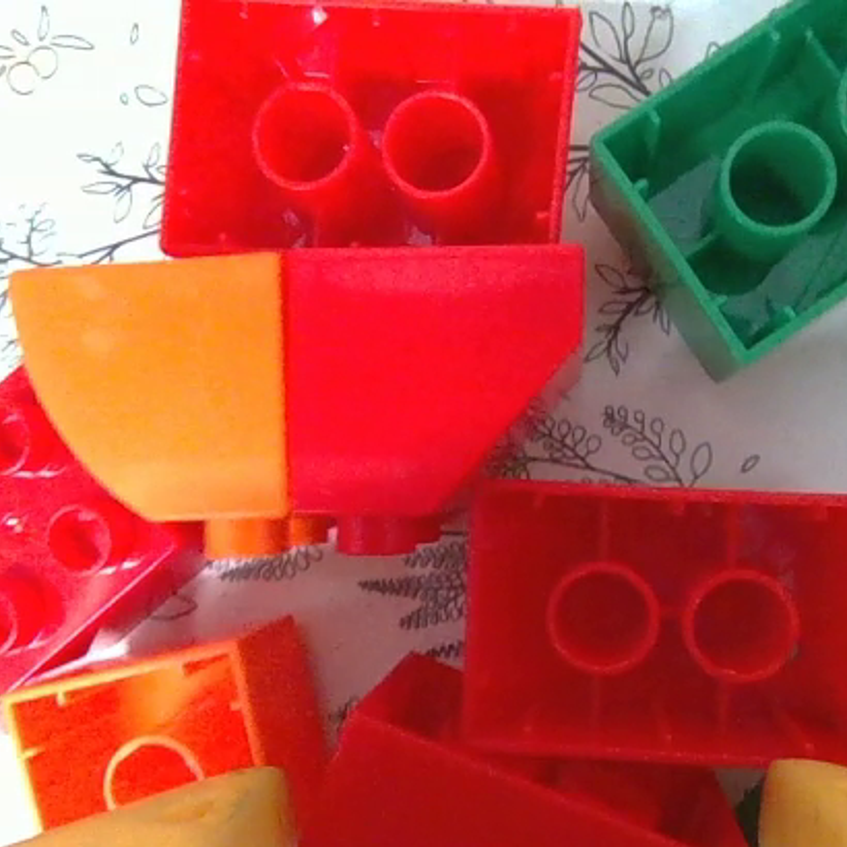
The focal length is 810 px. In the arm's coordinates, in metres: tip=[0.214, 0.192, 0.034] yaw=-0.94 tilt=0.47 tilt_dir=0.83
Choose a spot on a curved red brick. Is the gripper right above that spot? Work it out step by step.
Curved red brick: pixel (472, 794)
Spot straight below the gripper: (528, 802)
Offset right in the picture ≈ -0.006 m
Offset up in the picture ≈ 0.004 m
Picture right, in the arm's axes = (cos(yaw), sin(yaw)) = (cos(-0.94), sin(-0.94)) = (0.590, -0.808)
Picture up, in the arm's axes = (-sin(yaw), cos(yaw)) = (0.808, 0.590)
Move = offset right * picture right + offset up * picture up = -0.006 * (0.590, -0.808) + 0.004 * (0.808, 0.590) = (0.000, 0.007) m
Target = tip + move = (0.214, 0.192) + (0.000, 0.007) = (0.214, 0.199) m
Length of the move = sqrt(0.000^2 + 0.007^2) = 0.007 m
Lined up (within 0.02 m)? 0.007 < 0.02, so yes
